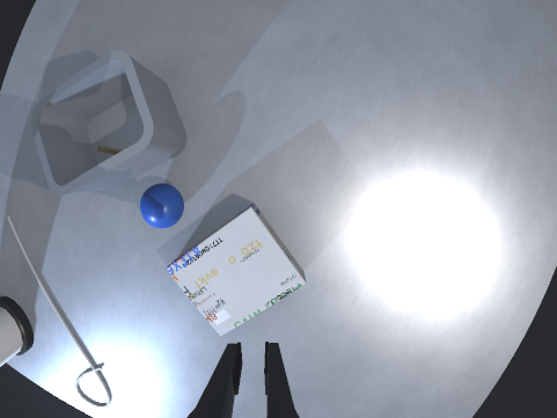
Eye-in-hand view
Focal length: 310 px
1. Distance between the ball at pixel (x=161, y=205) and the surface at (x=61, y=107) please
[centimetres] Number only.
13.4
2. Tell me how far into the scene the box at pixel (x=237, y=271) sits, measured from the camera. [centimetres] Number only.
27.7
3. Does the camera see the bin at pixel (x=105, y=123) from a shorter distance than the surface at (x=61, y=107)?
No.
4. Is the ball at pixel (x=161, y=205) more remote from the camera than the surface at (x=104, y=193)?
No.
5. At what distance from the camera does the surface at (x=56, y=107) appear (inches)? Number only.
8.7
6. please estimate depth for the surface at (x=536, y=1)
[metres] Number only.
0.267
